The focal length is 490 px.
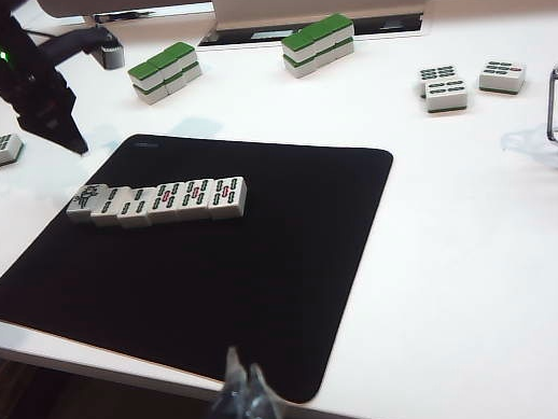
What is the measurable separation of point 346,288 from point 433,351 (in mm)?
87

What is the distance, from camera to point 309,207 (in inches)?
19.46

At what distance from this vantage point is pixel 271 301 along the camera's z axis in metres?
0.423

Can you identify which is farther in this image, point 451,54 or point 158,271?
point 451,54

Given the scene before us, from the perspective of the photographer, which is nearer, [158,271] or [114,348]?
[114,348]

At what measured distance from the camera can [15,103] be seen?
0.489m

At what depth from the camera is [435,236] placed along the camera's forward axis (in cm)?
43.5

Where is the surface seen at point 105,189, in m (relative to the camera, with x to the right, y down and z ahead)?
(-0.196, -0.023, 0.558)

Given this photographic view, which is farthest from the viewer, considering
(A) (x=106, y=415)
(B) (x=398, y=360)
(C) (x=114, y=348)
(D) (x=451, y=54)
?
(A) (x=106, y=415)

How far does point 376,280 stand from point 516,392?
131mm

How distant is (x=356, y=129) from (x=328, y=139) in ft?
0.116

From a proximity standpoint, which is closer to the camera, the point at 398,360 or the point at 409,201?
the point at 398,360

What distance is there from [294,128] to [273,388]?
331 mm

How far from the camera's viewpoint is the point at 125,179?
601 mm

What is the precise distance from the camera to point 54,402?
123.4 centimetres

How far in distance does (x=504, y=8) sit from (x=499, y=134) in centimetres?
30.0

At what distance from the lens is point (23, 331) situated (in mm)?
469

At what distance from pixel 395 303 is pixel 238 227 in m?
0.177

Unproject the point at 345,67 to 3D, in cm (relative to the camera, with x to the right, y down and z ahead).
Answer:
(9.3, -20.0, 68.1)

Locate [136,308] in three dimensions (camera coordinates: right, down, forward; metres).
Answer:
(-0.129, 0.090, 0.453)

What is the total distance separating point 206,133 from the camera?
0.639 meters

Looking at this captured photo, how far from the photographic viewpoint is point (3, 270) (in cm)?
53.5

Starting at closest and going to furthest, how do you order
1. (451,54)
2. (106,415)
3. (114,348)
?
(114,348), (451,54), (106,415)
